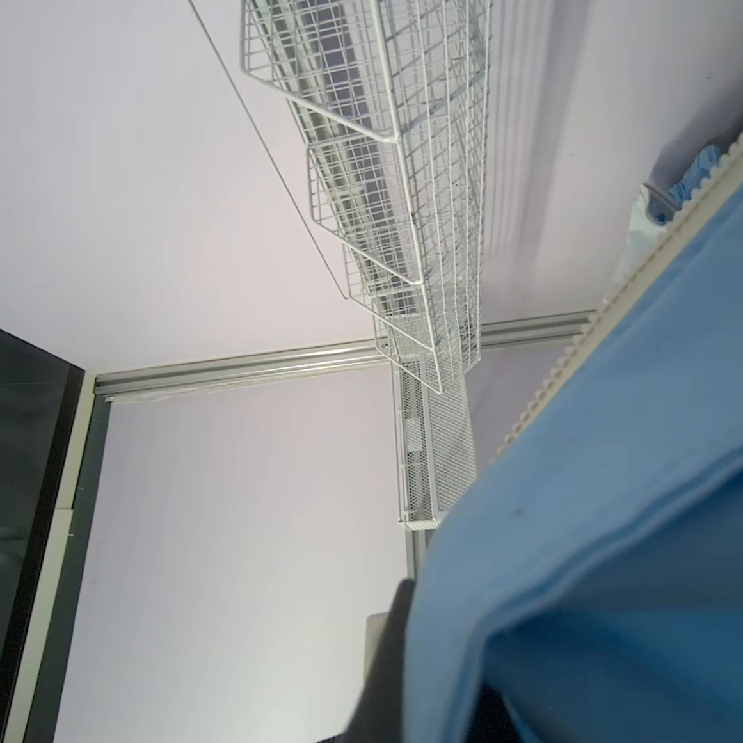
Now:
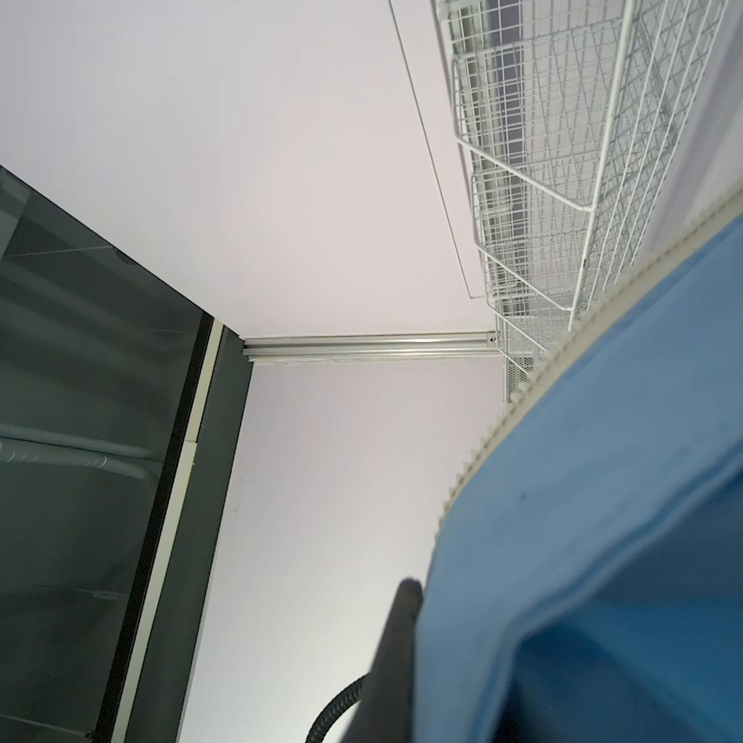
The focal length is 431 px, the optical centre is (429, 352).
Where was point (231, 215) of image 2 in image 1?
[34, 218]
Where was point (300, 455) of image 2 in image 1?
[173, 502]
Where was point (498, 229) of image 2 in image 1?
[356, 214]
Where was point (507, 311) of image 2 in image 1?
[387, 311]
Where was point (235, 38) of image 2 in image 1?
out of view
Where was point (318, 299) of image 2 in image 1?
[175, 317]
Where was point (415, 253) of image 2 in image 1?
[276, 253]
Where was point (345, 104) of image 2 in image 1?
[141, 65]
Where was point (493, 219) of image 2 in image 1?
[347, 203]
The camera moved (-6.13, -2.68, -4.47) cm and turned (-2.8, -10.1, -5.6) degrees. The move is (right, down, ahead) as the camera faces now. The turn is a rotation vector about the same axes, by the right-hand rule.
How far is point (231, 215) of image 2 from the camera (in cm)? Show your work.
In image 1: (34, 218)
Lens distortion: small, but non-square pixels can throw off triangulation
Estimated depth ≈ 55.8 cm
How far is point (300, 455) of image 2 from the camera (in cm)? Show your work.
In image 1: (173, 502)
Lens distortion: small, but non-square pixels can throw off triangulation
Estimated depth ≈ 82.9 cm
